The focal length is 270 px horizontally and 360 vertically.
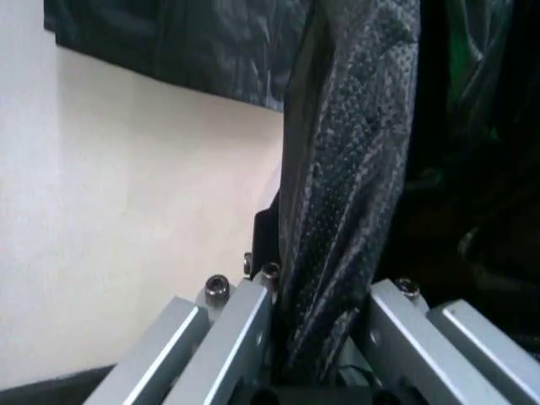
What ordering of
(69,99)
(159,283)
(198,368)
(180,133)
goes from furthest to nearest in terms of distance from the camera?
1. (159,283)
2. (180,133)
3. (69,99)
4. (198,368)

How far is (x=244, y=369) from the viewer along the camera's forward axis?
0.241ft

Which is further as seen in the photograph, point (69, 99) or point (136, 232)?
point (136, 232)

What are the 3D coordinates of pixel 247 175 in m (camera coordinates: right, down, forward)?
(-0.031, -0.035, 0.417)

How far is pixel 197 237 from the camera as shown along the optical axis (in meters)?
0.419

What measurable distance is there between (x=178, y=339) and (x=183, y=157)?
309 millimetres

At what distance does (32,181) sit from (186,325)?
1.035ft

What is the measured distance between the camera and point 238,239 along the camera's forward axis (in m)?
0.456

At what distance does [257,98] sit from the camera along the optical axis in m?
0.327

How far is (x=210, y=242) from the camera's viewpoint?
0.434 meters

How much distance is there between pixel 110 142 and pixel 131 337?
0.245m

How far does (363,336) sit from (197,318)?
5.2 cm

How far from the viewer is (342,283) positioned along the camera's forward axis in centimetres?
7.8

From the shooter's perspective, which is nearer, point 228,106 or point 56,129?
point 56,129

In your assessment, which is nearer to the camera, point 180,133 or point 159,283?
point 180,133

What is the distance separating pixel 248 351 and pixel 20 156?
1.064ft

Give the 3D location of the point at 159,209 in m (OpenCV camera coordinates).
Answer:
(-0.148, 0.004, 0.372)

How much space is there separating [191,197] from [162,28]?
180 mm

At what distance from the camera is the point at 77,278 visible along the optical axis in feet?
1.154

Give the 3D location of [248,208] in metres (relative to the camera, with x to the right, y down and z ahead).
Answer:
(-0.032, 0.004, 0.443)

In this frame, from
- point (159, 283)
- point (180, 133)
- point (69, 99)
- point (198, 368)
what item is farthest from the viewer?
point (159, 283)

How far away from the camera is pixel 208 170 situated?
1.260ft

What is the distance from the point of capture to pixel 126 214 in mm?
352
